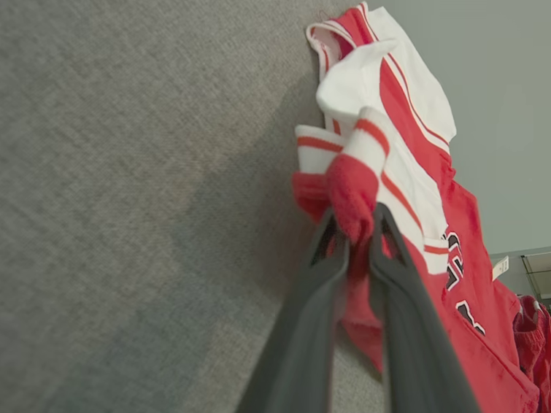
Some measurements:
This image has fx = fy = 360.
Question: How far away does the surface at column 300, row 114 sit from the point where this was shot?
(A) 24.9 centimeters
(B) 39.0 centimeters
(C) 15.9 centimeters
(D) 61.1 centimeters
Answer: C

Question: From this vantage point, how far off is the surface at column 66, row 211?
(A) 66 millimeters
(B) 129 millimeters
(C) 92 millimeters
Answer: C

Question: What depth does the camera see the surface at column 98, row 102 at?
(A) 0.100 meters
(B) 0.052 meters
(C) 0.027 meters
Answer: A

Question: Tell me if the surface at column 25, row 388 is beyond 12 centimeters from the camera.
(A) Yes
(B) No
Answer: B

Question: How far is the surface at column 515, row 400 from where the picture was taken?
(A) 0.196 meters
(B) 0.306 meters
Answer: B

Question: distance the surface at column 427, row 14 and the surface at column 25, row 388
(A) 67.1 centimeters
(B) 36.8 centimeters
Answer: A

